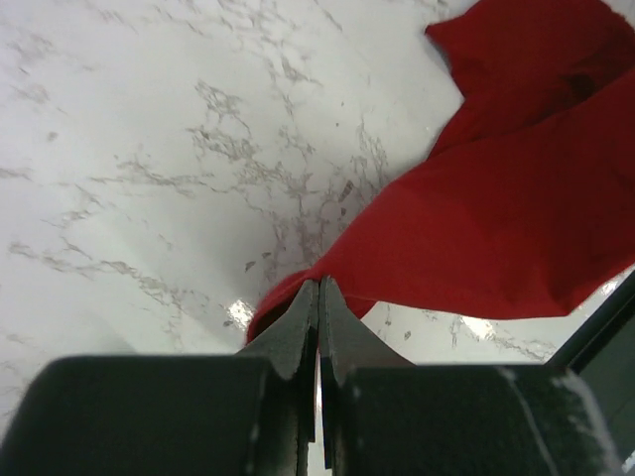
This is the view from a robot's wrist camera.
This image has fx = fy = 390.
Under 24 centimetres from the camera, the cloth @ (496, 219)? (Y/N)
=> N
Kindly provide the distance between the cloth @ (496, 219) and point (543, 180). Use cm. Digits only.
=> 6.8
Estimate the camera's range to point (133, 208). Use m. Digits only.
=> 0.383
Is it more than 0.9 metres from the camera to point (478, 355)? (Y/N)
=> N
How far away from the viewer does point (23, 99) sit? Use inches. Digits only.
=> 14.6
